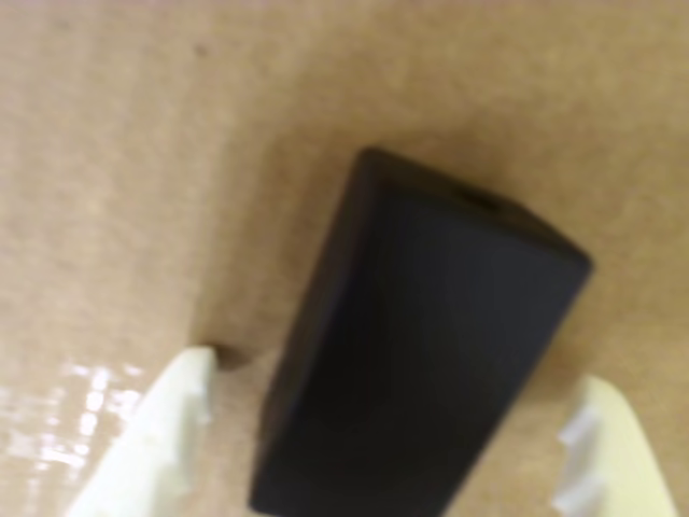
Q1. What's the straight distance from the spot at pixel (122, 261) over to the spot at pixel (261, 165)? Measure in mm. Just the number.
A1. 18

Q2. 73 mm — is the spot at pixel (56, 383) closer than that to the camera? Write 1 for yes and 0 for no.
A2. 0

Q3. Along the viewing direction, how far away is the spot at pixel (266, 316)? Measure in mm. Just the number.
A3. 99

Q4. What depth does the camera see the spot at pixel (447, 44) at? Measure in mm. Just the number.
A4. 84

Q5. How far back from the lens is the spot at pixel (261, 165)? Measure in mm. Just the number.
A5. 90

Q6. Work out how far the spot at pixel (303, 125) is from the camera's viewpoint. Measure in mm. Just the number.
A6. 88

